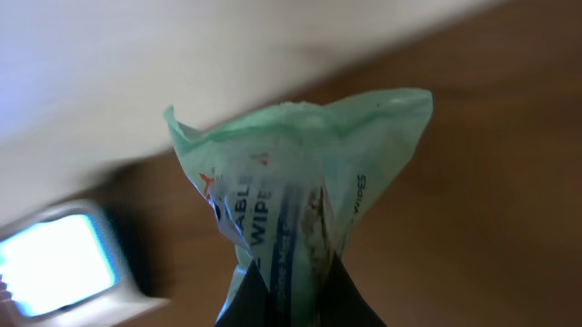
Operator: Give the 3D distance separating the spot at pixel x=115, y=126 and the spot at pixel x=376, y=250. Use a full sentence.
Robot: The straight-line distance between the spot at pixel x=115, y=126 and the spot at pixel x=376, y=250 is 10.9 inches.
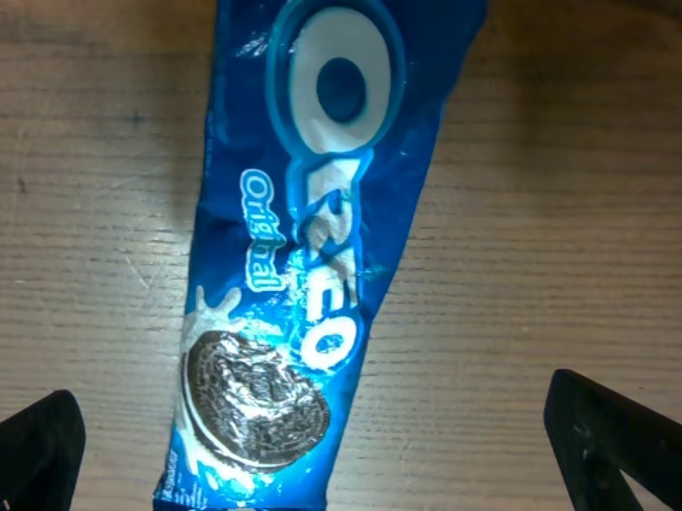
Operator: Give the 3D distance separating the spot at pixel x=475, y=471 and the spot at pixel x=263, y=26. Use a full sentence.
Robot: The straight-line distance between the spot at pixel x=475, y=471 and the spot at pixel x=263, y=26 is 6.8 inches.
